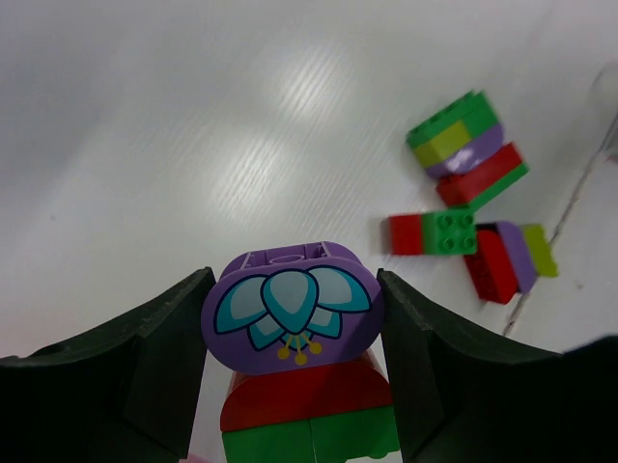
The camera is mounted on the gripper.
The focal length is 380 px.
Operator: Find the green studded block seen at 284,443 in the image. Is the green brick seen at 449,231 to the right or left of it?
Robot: Right
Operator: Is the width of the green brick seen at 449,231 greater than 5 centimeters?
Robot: No
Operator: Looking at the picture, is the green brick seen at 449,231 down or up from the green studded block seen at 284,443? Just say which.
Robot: Up
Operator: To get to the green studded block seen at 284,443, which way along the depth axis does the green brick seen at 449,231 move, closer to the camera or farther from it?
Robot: Closer
